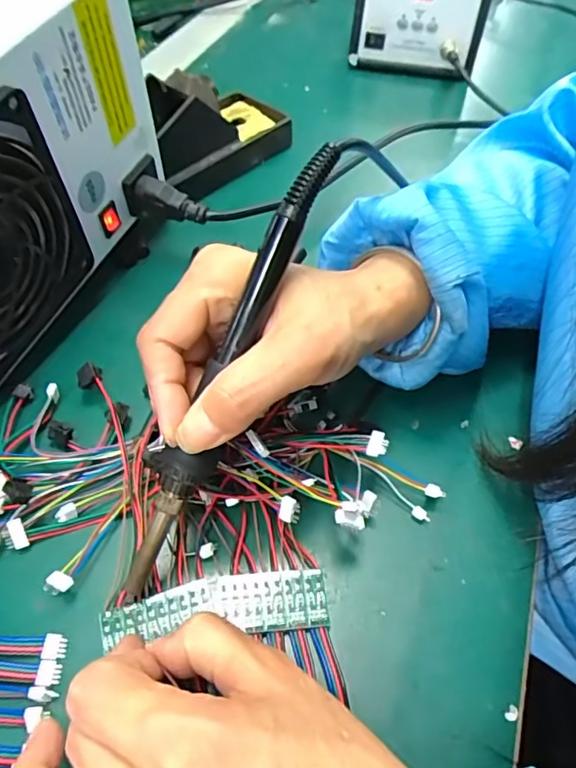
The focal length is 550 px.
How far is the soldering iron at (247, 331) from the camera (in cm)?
22.8
